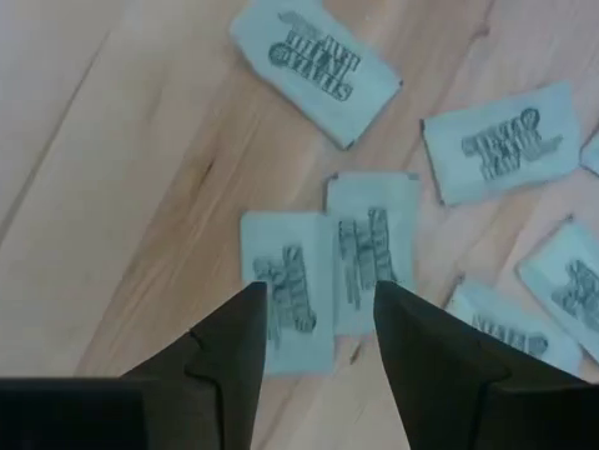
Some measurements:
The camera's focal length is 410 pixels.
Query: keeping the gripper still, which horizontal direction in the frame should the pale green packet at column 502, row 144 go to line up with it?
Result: left
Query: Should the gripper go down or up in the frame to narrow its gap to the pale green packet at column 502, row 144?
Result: up
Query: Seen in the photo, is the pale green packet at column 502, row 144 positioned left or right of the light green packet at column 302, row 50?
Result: right
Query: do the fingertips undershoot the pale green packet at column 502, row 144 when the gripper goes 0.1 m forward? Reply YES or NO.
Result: NO
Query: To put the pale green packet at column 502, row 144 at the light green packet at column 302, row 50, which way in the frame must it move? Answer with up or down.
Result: up
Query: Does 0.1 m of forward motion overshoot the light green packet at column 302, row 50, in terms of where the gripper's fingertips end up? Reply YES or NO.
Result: YES
